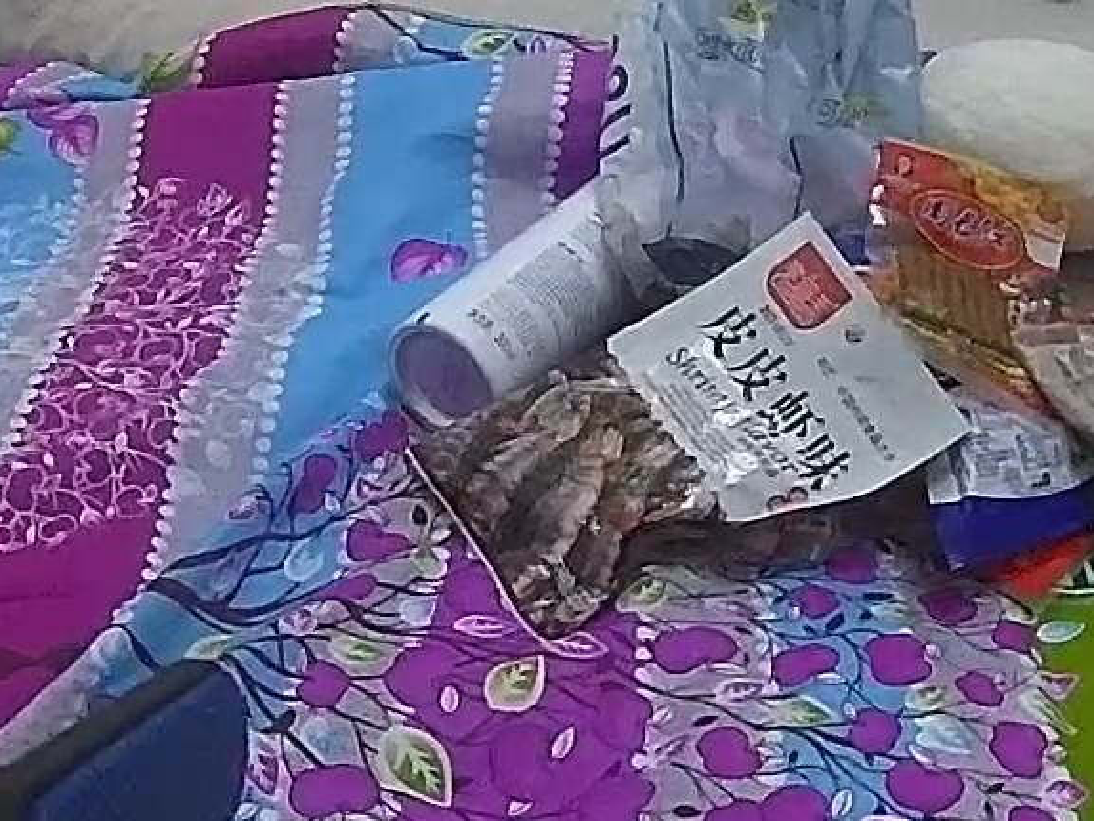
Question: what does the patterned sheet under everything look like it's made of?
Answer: some kind of fabric

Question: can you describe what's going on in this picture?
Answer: a bunch of packaged snacks and bags are piled on a colorful fabric with purple, blue and grey patterns. a white cylindrical container lies on its side next to a partly clear packet, and a dark blue object pokes in at the bottom left corner.

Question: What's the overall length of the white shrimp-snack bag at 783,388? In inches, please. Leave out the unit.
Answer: 7.1

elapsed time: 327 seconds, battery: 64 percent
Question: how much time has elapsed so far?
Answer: 327 seconds have elapsed.

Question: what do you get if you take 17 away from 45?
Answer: 45 minus 17 is 28.

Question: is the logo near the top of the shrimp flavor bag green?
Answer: no, that logo is red

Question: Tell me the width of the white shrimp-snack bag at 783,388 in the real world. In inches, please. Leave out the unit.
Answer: 4.2

